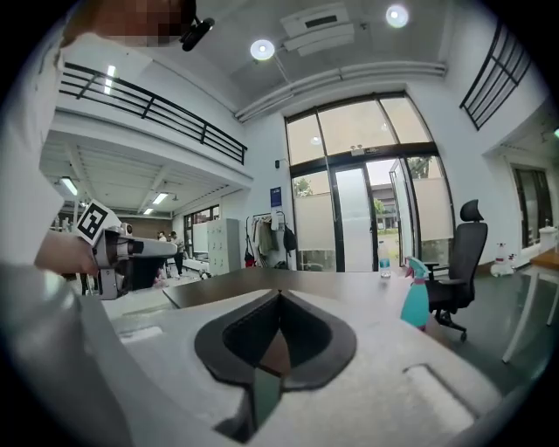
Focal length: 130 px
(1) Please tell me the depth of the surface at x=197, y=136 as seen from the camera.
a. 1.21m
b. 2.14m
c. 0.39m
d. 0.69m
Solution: b
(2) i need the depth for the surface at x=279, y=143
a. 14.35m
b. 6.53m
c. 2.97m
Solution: c
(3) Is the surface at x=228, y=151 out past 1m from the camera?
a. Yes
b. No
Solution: a
